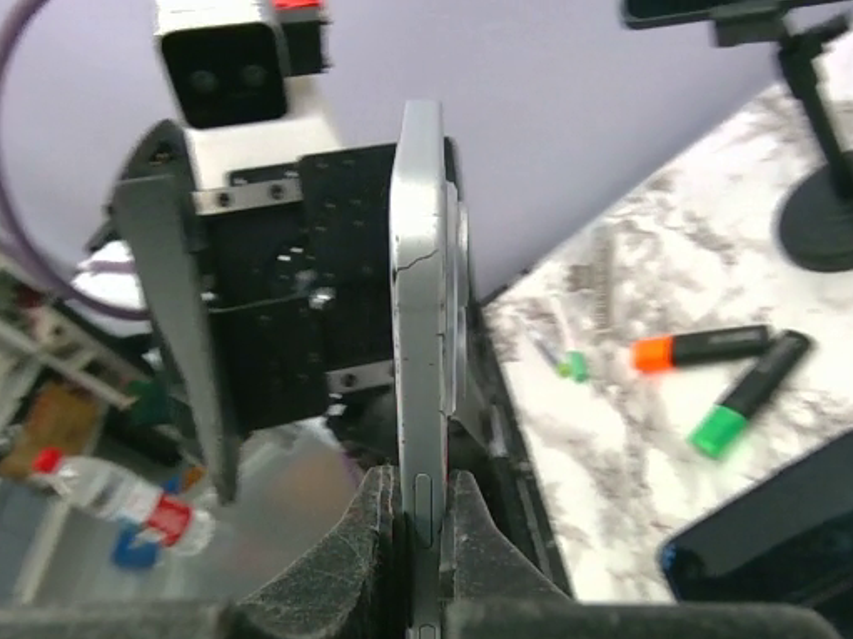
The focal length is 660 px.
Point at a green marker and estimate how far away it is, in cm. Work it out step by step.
Position in the image: (725, 422)
Edge pixels: (700, 451), (803, 335)
Span in pixels = √((803 − 700)² + (451 − 335)²) = 155 px
True span ≈ 10.6 cm
Depth = focal length × true span ÷ span in pixels = 660 × 10.6 ÷ 155 = 45.1 cm
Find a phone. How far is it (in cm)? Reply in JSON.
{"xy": [843, 536], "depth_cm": 35.7}
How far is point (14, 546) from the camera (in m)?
2.001
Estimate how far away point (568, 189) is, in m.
0.732
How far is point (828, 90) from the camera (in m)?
0.575
